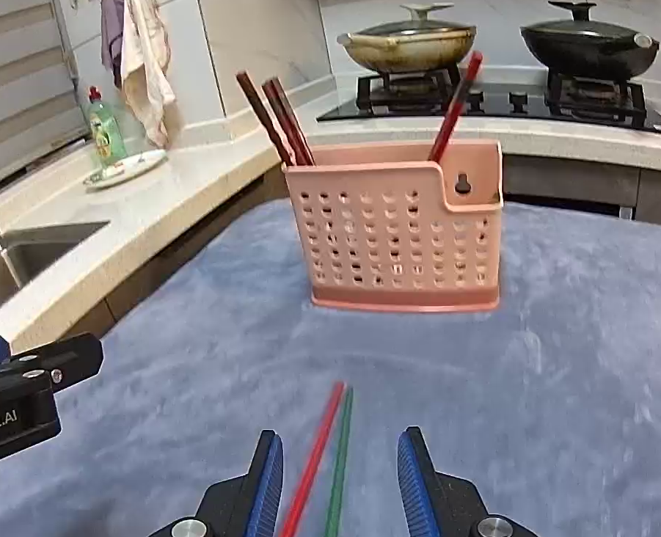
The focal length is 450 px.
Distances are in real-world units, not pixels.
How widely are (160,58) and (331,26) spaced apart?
62.9 centimetres

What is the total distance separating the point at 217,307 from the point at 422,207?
0.248 metres

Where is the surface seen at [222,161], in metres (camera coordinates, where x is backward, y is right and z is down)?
(-0.814, -0.198, -0.201)

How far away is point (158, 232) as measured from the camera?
611 millimetres

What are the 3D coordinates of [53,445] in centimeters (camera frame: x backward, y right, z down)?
(-33.8, -25.6, 15.3)

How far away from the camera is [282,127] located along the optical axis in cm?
41.6

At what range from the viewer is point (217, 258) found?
589 millimetres

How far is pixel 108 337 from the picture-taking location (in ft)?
1.555

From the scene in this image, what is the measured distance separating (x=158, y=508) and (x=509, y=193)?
74.9cm

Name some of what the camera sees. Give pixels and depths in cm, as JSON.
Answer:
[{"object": "red chopstick", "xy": [290, 530], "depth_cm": 24.6}, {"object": "pink utensil holder", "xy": [400, 229], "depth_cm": 38.3}, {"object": "grey-blue tabletop", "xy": [631, 368], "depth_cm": 31.0}]

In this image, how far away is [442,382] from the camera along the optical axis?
1.112ft

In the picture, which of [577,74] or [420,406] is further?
[577,74]

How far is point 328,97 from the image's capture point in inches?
49.79

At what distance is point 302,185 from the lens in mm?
391

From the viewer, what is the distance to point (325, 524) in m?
0.249

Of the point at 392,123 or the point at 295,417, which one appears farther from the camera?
the point at 392,123

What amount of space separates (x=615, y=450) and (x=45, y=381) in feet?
1.075

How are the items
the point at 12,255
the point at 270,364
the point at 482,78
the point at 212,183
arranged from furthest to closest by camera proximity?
the point at 482,78, the point at 12,255, the point at 212,183, the point at 270,364
